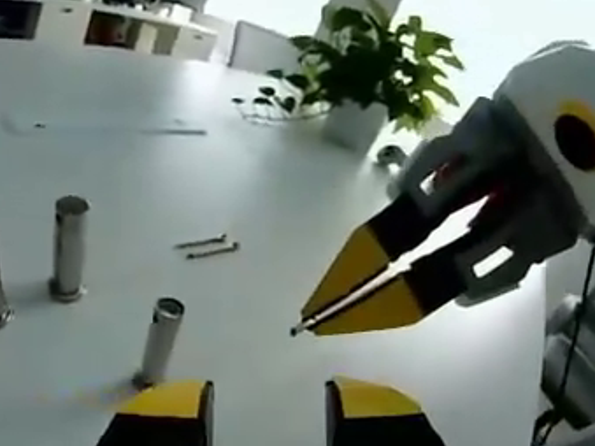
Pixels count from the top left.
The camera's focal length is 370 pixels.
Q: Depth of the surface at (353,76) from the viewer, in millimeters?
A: About 760 millimeters.
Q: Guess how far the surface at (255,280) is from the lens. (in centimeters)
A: About 30.2 centimeters.
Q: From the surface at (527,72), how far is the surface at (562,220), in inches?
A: About 2.7 inches.
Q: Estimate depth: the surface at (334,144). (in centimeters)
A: About 84.0 centimeters.
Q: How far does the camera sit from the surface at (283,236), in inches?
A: About 15.0 inches.
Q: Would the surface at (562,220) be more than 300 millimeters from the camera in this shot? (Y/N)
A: N.
